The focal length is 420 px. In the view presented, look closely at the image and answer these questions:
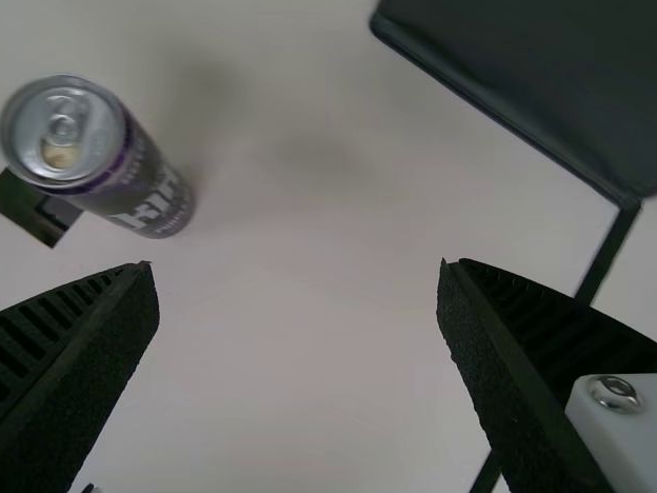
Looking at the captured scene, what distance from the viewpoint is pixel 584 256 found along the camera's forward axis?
36.8 centimetres

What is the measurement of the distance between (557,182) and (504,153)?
0.183ft

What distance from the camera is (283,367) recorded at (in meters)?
0.325

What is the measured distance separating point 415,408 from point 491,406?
0.897 feet

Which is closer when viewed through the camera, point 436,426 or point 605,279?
point 436,426

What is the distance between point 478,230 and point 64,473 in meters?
0.342

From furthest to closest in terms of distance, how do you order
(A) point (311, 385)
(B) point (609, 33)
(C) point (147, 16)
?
(C) point (147, 16)
(A) point (311, 385)
(B) point (609, 33)

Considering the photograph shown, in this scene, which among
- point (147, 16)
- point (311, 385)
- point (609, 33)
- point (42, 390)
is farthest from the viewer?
point (147, 16)

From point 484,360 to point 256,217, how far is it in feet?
0.895

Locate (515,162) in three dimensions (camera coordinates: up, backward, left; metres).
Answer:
(0.075, -0.372, -0.168)

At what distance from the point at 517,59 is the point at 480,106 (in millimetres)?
59

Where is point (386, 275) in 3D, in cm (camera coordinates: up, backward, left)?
(-2.4, -34.4, -4.8)

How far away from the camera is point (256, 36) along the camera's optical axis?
0.358 metres

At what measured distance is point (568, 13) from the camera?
0.860 ft

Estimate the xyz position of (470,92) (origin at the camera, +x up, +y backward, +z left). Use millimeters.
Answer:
(138, -368, -126)

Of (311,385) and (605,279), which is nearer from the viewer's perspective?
(311,385)

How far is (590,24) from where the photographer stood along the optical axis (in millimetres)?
261

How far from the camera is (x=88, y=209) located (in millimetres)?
215

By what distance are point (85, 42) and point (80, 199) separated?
22.2 cm

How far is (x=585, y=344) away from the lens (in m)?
0.077

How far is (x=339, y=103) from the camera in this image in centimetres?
35.9

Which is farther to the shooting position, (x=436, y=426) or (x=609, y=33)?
(x=436, y=426)

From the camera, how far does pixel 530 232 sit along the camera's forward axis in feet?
1.196
